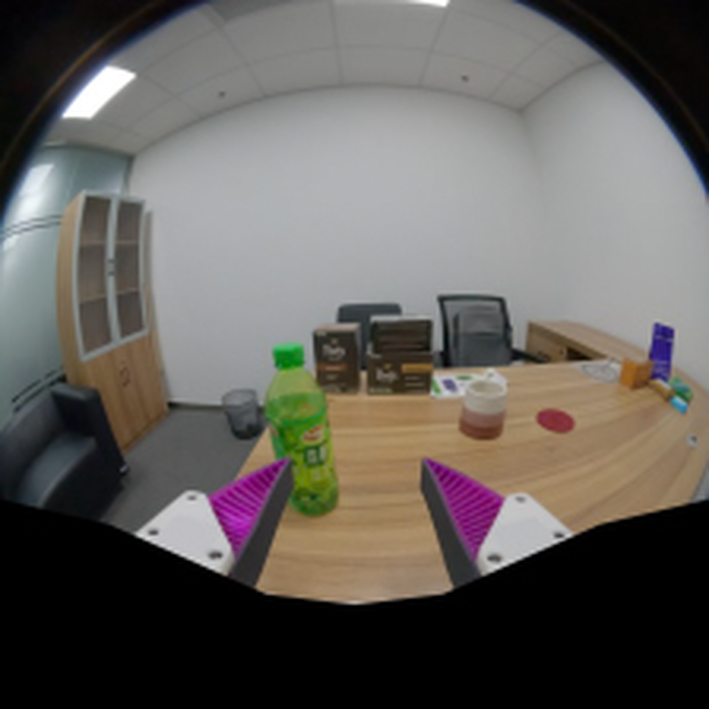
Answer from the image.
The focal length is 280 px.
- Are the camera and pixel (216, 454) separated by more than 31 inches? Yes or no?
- yes
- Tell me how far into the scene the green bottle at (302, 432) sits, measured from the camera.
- 10 inches
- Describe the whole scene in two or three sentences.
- A gripper with purple ridged pads reaches over a wooden desk in an office with plain white walls. On the desk are a green drink bottle, a two-tone mug, some dark boxes, a red disc and a few small colourful items. Behind and beside it are office chairs, a wooden cabinet, a waste bin and a black armchair.
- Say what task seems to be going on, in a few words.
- Possibly moving items on a desk
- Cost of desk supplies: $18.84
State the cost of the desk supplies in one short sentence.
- The desk supplies cost $18.84.
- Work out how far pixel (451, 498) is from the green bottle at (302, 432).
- 6 inches
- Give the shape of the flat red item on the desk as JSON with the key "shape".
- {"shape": "round"}
